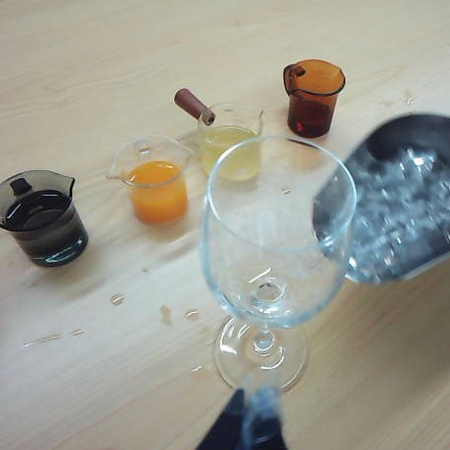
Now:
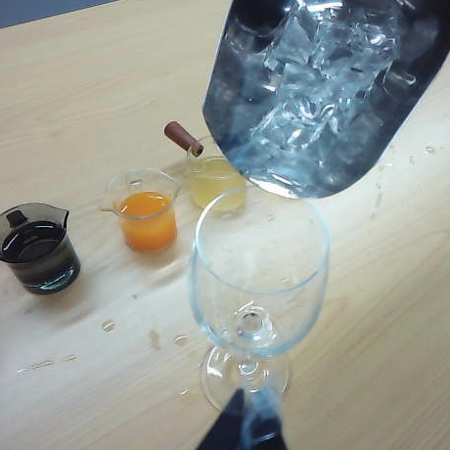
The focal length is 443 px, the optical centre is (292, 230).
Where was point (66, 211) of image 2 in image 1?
[71, 179]
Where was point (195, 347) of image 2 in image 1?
[208, 323]
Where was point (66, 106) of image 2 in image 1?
[72, 75]
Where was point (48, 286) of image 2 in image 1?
[54, 258]
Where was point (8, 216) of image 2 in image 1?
[11, 184]
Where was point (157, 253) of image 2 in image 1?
[168, 226]
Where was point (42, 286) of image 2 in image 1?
[48, 258]
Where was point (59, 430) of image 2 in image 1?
[66, 407]
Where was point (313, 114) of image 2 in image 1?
moved
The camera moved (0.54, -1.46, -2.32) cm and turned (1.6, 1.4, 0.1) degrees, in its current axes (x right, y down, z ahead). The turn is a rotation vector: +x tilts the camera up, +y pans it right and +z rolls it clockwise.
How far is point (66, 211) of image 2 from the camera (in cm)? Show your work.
In image 1: (71, 179)
Lens distortion: small
Without the rotation = (71, 179) rotated by (-1.6, -1.4, -0.1) degrees = (58, 191)
Parallax in y = 191 − 211 = -20 px
Pixels from centre = 191 − 230 = -39 px
Depth = (focal length × move down − pixels from centre × move ahead) ÷ parallax = (443 × (-1.46) − (-39) × (-2.32)) ÷ (-20) = (-646.78 − 90.48) ÷ (-20) = -737.26 ÷ (-20) = 36.9 cm
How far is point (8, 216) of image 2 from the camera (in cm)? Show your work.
In image 1: (11, 184)
Lens distortion: small
Without the rotation = (11, 184) rotated by (-1.6, -1.4, -0.1) degrees = (-4, 196)
Parallax in y = 196 − 216 = -20 px
Pixels from centre = 196 − 230 = -34 px
Depth = (focal length × move down − pixels from centre × move ahead) ÷ parallax = (443 × (-1.46) − (-34) × (-2.32)) ÷ (-20) = (-646.78 − 78.88) ÷ (-20) = -725.66 ÷ (-20) = 36.3 cm
